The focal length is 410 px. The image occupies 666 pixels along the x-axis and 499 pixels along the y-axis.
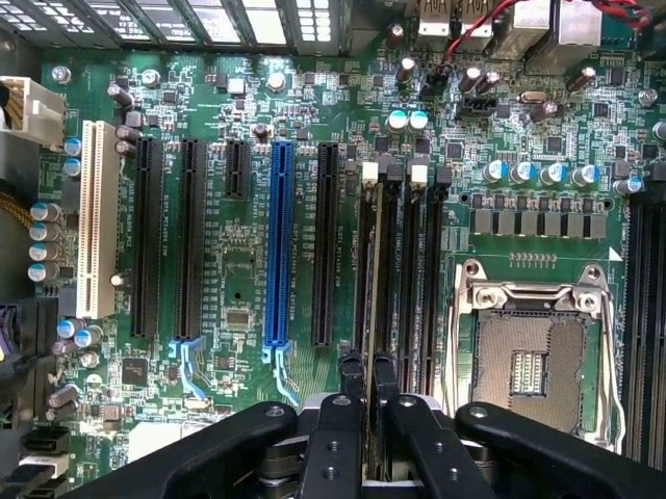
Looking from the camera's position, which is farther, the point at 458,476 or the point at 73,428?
the point at 73,428

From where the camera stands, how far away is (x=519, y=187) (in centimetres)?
18.7

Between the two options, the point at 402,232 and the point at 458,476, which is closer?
the point at 458,476

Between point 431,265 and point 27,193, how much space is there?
189mm

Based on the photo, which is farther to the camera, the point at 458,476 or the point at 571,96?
the point at 571,96

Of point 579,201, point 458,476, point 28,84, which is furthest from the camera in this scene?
point 579,201

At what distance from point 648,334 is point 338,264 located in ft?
0.480

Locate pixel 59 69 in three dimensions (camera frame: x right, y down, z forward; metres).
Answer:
(-0.126, -0.086, 0.187)

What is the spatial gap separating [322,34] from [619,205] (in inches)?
6.08

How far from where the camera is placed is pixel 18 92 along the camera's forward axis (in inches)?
6.47

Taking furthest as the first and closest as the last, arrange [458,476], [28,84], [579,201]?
[579,201] > [28,84] > [458,476]

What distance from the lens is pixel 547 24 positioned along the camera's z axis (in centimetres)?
16.0

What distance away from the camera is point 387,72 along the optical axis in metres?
0.188

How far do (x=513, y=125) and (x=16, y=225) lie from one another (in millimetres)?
232

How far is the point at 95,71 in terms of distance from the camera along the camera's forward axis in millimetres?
189

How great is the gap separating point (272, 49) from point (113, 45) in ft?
0.239

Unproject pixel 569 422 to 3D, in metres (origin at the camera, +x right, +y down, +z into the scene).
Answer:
(0.109, 0.078, 0.186)

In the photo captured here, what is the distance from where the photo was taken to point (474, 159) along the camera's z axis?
188 mm

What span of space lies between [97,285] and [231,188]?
0.071 meters

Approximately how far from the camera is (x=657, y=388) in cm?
18.4

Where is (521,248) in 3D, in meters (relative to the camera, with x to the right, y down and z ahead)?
(0.087, -0.002, 0.187)

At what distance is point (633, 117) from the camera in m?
0.187

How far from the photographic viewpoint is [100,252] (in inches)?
6.97
